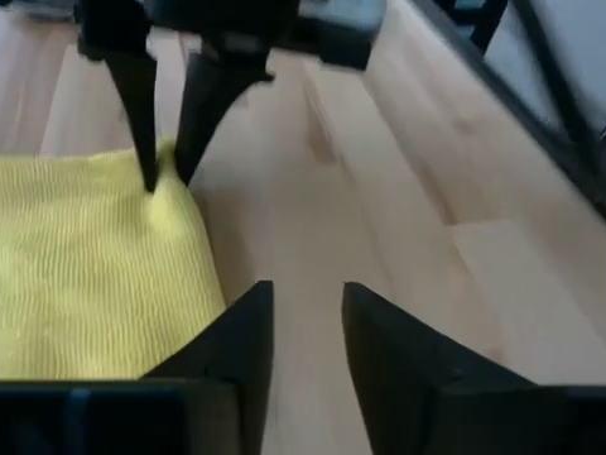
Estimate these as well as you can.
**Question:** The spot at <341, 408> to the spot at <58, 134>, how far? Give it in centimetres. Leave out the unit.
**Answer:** 23.0

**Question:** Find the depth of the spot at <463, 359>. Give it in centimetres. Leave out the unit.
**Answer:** 6.6

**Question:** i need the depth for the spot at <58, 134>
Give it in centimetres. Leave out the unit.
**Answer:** 24.8

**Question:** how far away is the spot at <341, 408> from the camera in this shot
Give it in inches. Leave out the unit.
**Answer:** 6.3

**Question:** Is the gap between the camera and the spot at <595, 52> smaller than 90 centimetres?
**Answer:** no

